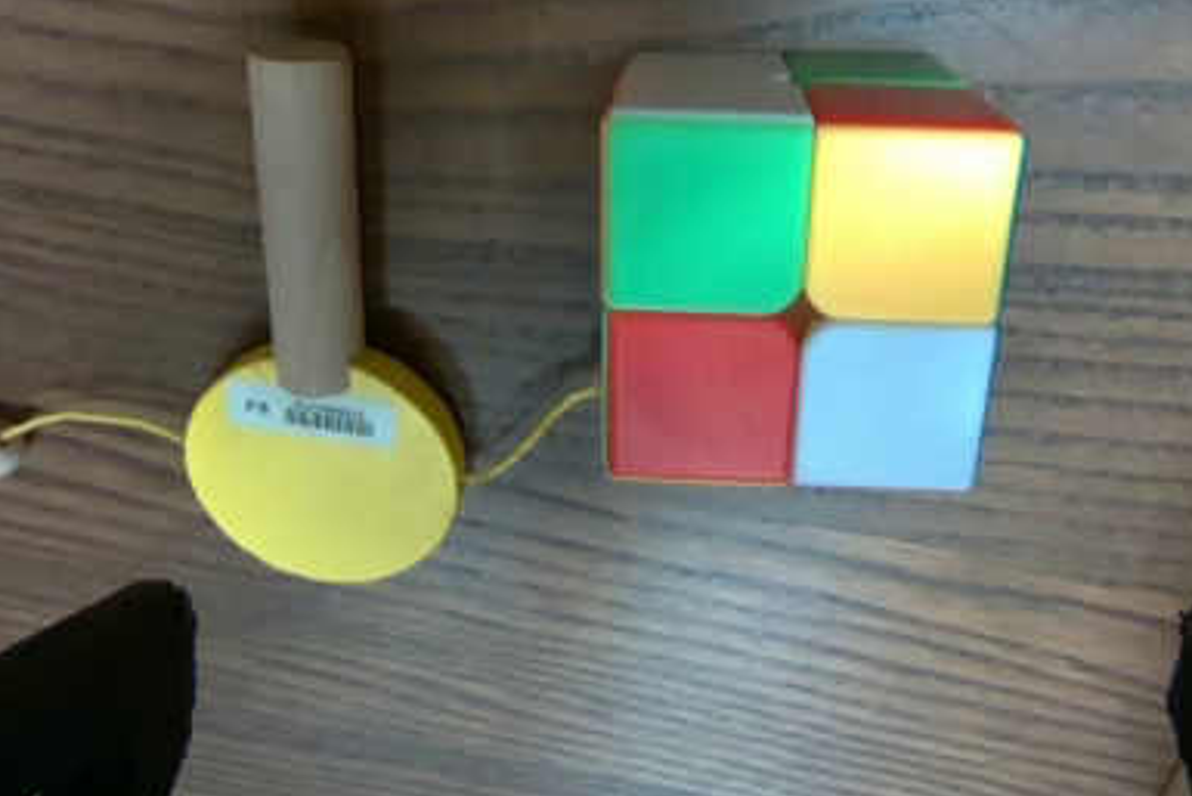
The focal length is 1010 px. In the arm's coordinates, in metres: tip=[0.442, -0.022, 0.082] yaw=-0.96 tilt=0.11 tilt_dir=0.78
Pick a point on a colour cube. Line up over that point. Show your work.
Colour cube: pixel (815, 168)
Where the gripper would land: (689, 441)
Gap right in the picture ≈ 0.014 m
Gap up in the picture ≈ 0.036 m
Picture right, in the arm's axes = (cos(yaw), sin(yaw)) = (cos(-0.96), sin(-0.96)) = (0.574, -0.819)
Picture up, in the arm's axes = (-sin(yaw), cos(yaw)) = (0.819, 0.574)
Move = gap right × picture right + gap up × picture up = 0.014 × (0.574, -0.819) + 0.036 × (0.819, 0.574) = (0.038, 0.009) m
Goal = tip + move = (0.442, -0.022) + (0.038, 0.009) = (0.480, -0.013) m
Distance to move = √(0.038² + 0.009²) = 0.039 m
Lined up before moving (within 0.02 m)? 0.039 ≥ 0.02, so no
